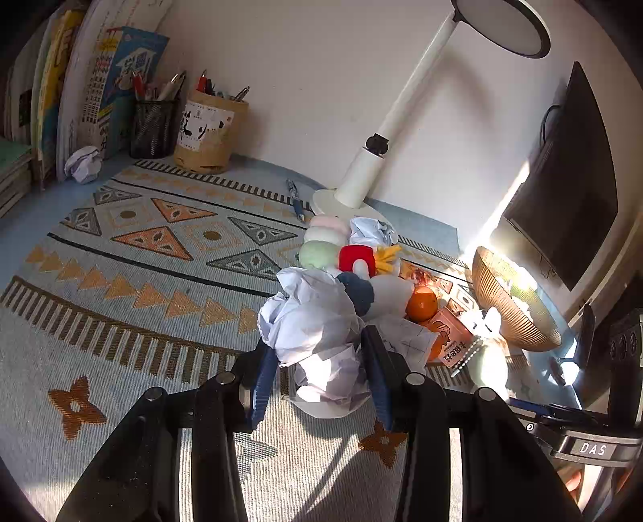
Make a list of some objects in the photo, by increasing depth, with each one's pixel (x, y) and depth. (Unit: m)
colorful plush toy: [379, 295], 0.199 m
orange snack box: [453, 339], 0.217 m
orange fruit: [422, 305], 0.234 m
wooden pen holder: [209, 126], 0.277 m
black mesh pen holder: [152, 137], 0.283 m
blue pen: [297, 204], 0.349 m

